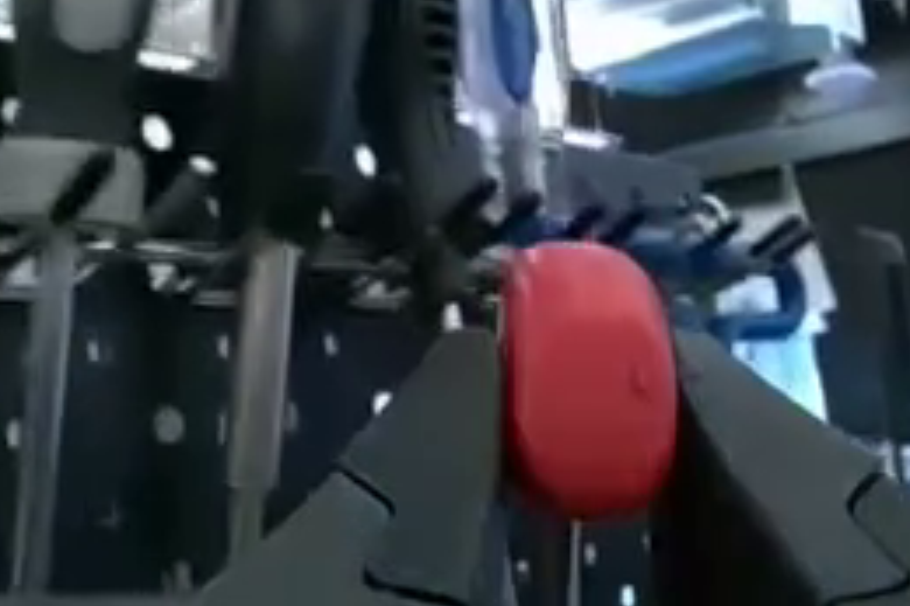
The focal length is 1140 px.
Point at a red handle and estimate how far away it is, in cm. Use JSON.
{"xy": [586, 348], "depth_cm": 8.8}
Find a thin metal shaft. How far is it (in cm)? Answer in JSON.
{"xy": [57, 253], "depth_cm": 17.8}
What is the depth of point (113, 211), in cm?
17.9
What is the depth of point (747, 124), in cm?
517.7
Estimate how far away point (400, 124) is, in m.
0.22
